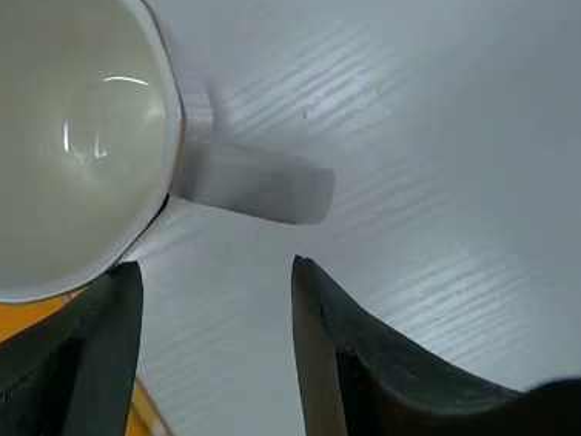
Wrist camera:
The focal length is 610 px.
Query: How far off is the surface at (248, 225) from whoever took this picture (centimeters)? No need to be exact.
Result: 24 cm
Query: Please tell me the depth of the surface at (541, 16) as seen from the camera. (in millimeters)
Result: 239 mm
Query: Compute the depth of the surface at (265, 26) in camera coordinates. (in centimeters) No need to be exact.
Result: 24 cm
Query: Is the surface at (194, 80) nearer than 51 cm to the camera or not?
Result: yes
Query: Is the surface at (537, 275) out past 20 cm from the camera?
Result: yes
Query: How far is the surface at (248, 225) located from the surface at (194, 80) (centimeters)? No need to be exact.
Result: 6 cm
